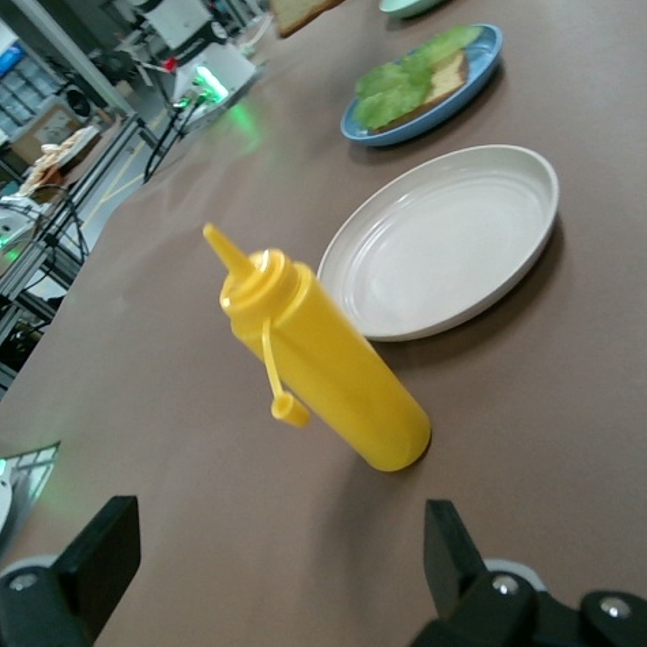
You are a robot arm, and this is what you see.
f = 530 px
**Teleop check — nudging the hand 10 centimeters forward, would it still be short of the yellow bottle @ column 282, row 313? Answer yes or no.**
no

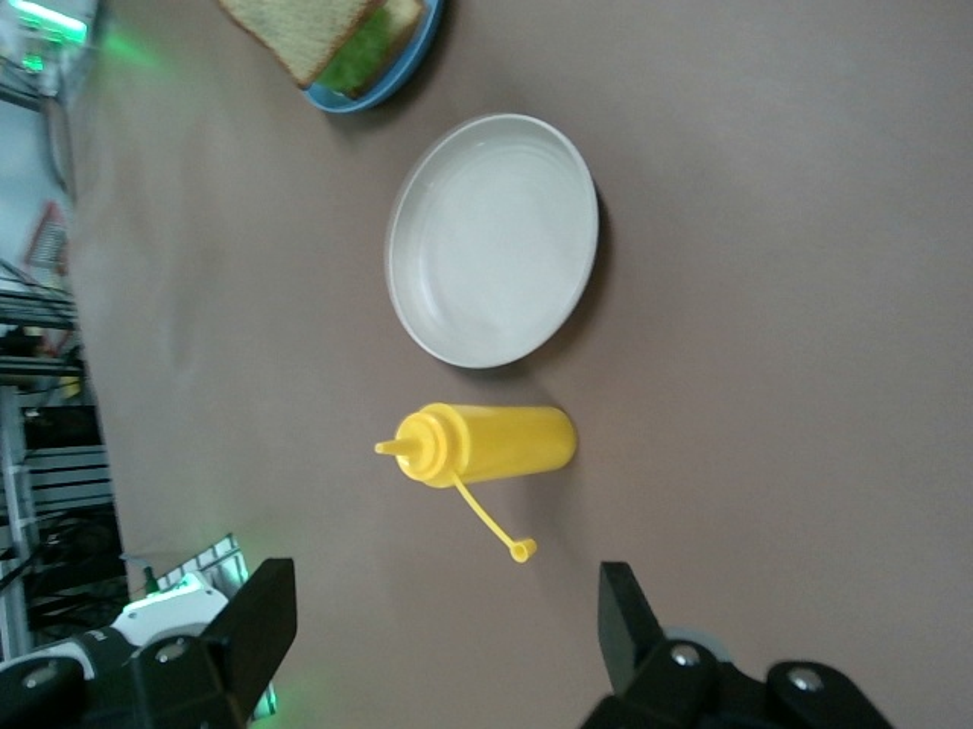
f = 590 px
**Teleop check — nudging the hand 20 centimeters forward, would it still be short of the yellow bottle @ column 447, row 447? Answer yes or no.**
no

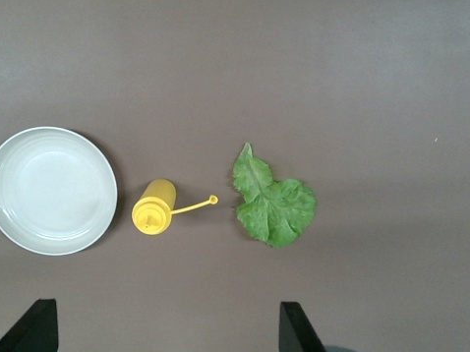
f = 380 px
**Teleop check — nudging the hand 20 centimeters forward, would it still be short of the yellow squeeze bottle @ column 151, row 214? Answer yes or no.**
yes

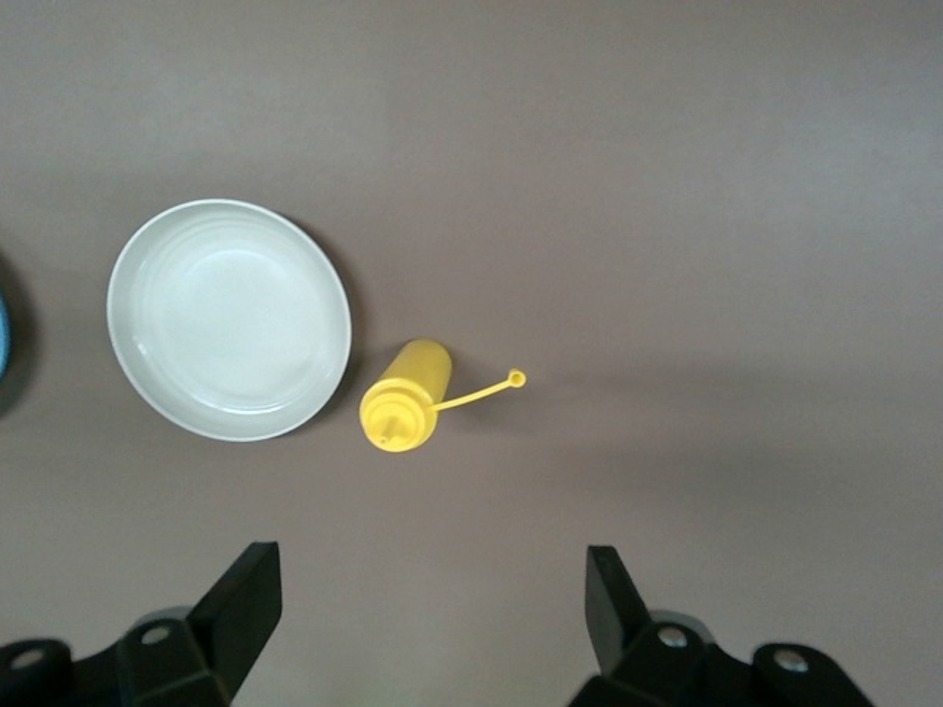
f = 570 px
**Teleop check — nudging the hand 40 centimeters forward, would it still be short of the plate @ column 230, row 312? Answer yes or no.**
no

